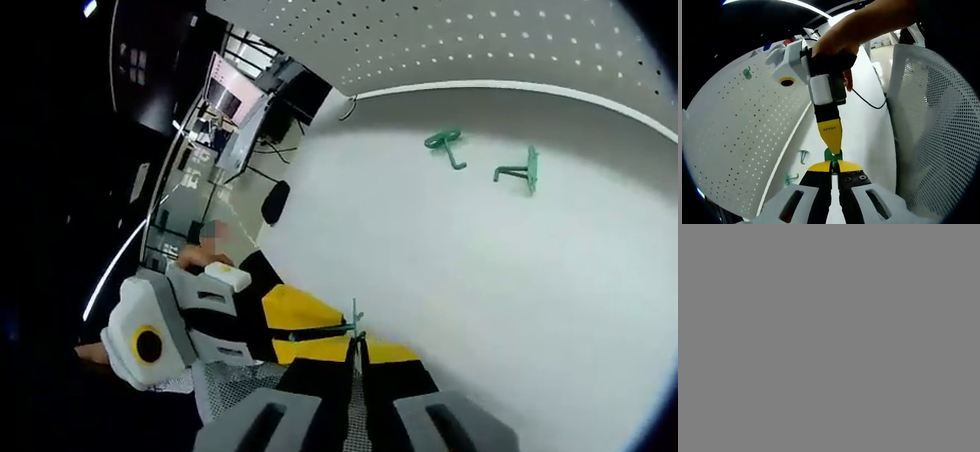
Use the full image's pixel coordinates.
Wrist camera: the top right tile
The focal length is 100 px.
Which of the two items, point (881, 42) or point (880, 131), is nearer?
point (880, 131)

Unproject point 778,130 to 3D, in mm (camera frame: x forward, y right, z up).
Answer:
(338, -210, -63)

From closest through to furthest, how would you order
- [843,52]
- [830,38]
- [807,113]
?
[830,38] < [843,52] < [807,113]

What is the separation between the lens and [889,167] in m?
0.15

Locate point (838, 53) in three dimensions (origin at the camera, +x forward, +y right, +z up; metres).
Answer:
(0.129, 0.009, 0.091)

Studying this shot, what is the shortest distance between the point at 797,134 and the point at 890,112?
0.35m

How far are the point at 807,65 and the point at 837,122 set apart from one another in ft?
0.25

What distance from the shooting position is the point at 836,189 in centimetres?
16.6

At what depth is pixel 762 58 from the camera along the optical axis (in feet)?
0.96

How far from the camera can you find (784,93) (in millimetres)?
388

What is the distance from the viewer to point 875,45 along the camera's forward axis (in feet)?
12.13

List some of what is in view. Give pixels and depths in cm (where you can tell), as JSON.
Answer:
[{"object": "green hook", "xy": [833, 156], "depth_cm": 12.1}, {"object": "pegboard", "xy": [733, 135]}]

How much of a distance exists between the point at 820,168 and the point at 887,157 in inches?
6.02

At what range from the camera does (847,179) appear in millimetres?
66

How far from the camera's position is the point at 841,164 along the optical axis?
0.302ft

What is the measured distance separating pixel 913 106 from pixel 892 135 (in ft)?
0.28

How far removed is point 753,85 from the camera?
263mm

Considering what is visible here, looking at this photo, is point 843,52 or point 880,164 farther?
point 880,164
